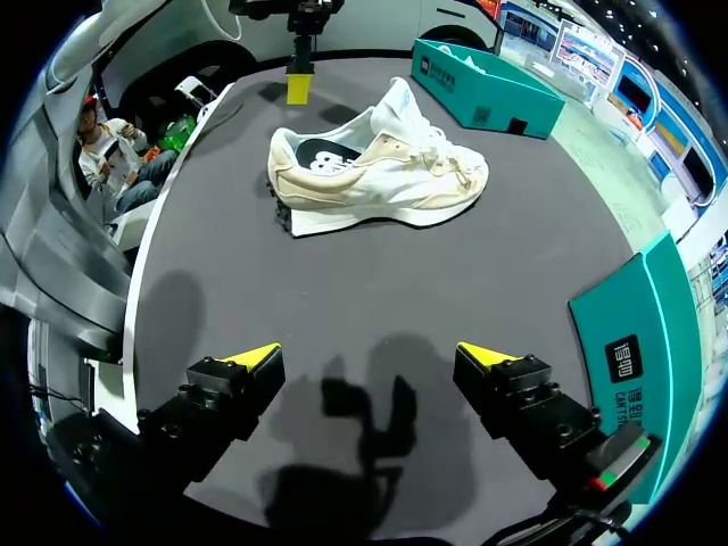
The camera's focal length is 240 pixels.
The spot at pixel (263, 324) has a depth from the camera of 235 millimeters.
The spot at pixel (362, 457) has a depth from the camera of 173 millimeters.
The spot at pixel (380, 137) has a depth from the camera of 208 millimeters.
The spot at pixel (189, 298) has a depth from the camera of 244 millimeters.
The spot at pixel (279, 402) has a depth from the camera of 197 millimeters.
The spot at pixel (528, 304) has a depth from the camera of 249 millimeters.
